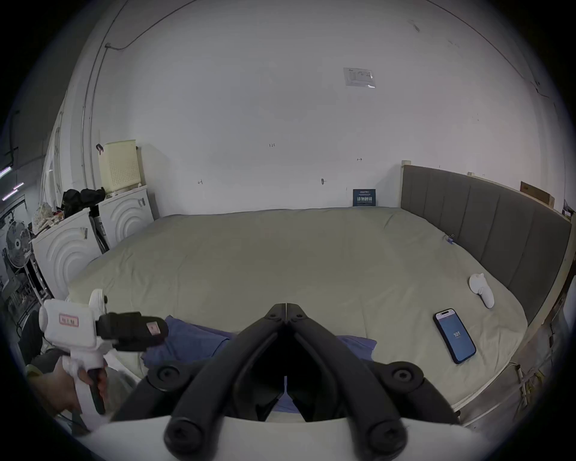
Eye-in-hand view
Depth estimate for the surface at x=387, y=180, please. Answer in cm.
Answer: Around 109.3cm
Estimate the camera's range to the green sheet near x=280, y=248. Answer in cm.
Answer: Around 66.6cm
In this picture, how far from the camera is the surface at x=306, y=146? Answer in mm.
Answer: Around 1087mm
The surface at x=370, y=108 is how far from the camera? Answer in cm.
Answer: Around 90.8cm
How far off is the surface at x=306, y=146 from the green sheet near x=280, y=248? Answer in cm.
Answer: Around 79.3cm
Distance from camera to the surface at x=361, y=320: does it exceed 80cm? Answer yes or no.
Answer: No
